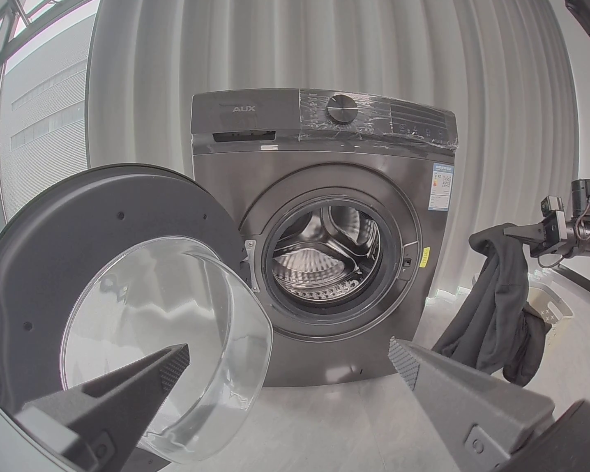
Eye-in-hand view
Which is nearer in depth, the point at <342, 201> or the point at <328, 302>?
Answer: Measured from the camera, the closer of the point at <342, 201> and the point at <328, 302> is the point at <342, 201>.
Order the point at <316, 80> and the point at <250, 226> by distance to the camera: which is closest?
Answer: Of the point at <316, 80> and the point at <250, 226>, the one in front from the camera's view is the point at <250, 226>.
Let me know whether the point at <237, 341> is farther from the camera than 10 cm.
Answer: yes
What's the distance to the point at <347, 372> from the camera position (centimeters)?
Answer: The scene depth at the point at <347, 372> is 60 cm.
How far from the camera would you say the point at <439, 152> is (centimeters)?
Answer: From the viewpoint of this photo, the point at <439, 152> is 41 cm away.
